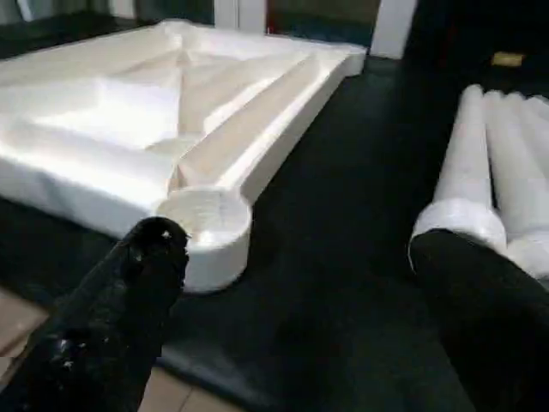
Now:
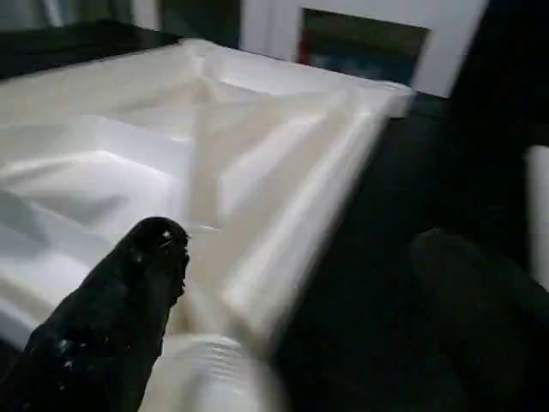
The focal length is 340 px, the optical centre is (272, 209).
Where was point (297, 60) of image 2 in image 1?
[266, 34]
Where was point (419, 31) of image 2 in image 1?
out of view
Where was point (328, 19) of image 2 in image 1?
out of view
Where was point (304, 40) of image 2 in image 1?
[271, 16]
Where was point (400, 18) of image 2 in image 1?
out of view
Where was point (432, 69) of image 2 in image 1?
[386, 32]
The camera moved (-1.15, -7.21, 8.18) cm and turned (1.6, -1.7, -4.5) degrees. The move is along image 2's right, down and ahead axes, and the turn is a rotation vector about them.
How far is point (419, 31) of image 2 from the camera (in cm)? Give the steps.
Match in image 1: out of view, so can't triangulate
Estimated depth: about 63.1 cm
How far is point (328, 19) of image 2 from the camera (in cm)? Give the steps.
Match in image 1: out of view, so can't triangulate
Estimated depth: about 69.3 cm
